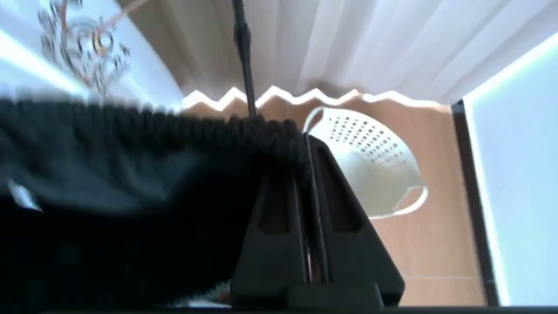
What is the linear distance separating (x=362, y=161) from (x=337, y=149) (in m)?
0.122

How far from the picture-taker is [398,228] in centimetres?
126.2

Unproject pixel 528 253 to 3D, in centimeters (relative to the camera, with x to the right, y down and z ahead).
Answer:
(89.4, 34.7, 101.3)

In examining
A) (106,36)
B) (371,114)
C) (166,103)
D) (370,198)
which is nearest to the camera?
(106,36)

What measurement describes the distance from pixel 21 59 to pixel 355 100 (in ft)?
4.165

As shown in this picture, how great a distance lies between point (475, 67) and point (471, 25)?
0.283 meters

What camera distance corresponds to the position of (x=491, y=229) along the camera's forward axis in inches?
46.84

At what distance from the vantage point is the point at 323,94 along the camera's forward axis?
137.2 cm

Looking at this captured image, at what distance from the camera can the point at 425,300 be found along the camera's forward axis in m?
1.180

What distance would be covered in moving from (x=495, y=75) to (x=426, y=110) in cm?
33.5

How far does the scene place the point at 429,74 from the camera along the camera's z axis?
1169mm

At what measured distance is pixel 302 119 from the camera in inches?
54.82

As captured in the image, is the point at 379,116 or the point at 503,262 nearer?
the point at 503,262

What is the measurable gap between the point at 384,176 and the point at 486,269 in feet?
1.938

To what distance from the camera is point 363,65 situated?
112.9 cm

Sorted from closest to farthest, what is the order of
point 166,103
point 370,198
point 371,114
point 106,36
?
point 106,36 < point 166,103 < point 370,198 < point 371,114

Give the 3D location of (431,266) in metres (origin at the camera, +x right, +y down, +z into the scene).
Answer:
(0.657, 0.474, 1.221)

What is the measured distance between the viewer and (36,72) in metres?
0.471

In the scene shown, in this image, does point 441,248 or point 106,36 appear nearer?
point 106,36

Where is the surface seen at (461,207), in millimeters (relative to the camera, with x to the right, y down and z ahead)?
(846, 234, 1311)

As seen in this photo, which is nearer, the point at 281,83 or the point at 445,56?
the point at 445,56

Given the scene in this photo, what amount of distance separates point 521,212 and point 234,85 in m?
1.258

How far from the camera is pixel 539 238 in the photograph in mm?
975
